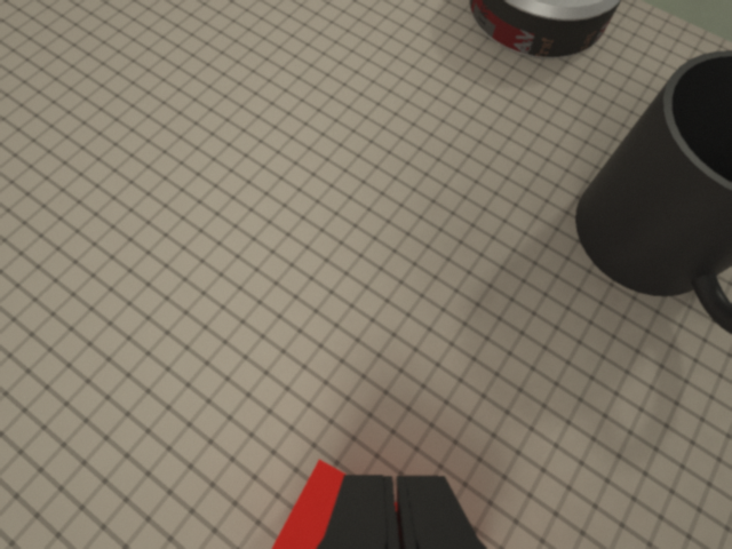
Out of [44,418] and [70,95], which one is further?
[70,95]

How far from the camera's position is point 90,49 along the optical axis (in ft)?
0.979

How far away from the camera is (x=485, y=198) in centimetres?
26.7

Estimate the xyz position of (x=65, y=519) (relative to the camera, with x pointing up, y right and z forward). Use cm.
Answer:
(-9.4, -11.5, 20.0)

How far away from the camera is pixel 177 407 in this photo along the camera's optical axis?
0.219 m

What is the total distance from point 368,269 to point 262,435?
0.289ft

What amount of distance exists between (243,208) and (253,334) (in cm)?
6.6

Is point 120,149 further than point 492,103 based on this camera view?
No

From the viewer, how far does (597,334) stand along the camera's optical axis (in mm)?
239

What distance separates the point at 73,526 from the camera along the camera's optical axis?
199mm

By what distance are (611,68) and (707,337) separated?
166 millimetres

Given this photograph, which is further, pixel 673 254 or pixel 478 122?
pixel 478 122

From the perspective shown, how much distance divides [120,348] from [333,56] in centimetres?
19.7

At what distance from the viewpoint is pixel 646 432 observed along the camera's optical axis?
0.221 m

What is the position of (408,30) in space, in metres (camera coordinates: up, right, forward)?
(0.147, 0.026, 0.314)

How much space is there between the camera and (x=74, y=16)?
12.16 inches

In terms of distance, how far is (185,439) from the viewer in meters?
0.213
